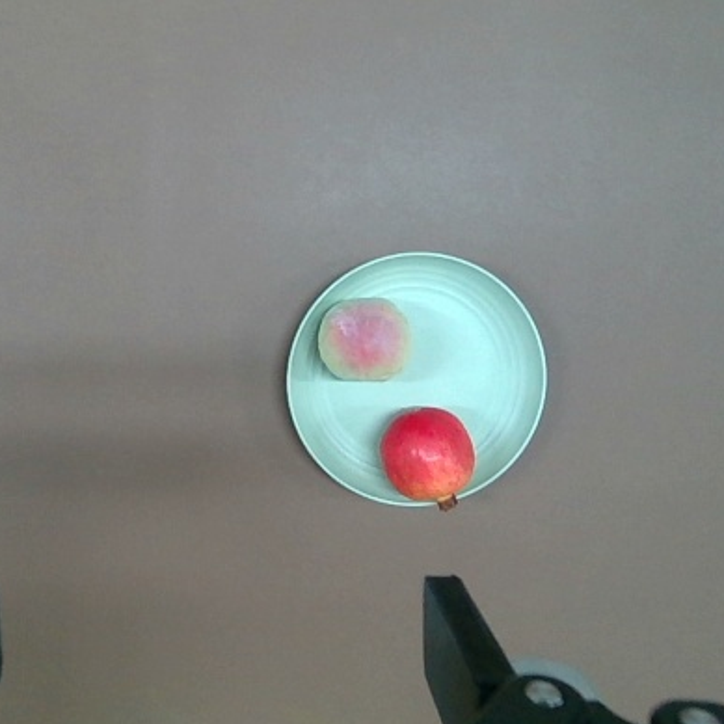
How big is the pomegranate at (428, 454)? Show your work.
Actual size ≈ 7.7 cm
Edge pixels: (382, 439), (472, 469)
Size in the image = sqrt((472 - 382)^2 + (469 - 439)^2) = 95 px
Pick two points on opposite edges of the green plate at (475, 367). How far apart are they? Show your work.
Actual size ≈ 22.5 cm
Edge pixels: (287, 379), (546, 379)
Size in the image = 546 - 287 = 259 px
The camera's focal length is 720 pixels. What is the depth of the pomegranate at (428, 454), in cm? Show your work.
Depth = focal length * actual size / size in the image = 720 * 7.7 / 95 = 58.4 cm
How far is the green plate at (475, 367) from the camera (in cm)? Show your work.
Depth = focal length * actual size / size in the image = 720 * 22.5 / 259 = 62.5 cm
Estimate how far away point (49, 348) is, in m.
0.666
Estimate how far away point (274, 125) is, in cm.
63.3
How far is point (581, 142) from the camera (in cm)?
62.0
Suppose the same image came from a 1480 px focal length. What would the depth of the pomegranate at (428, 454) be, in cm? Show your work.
Depth = focal length * actual size / size in the image = 1480 * 7.7 / 95 = 120.0 cm
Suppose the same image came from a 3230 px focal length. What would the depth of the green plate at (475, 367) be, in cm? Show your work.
Depth = focal length * actual size / size in the image = 3230 * 22.5 / 259 = 280.6 cm
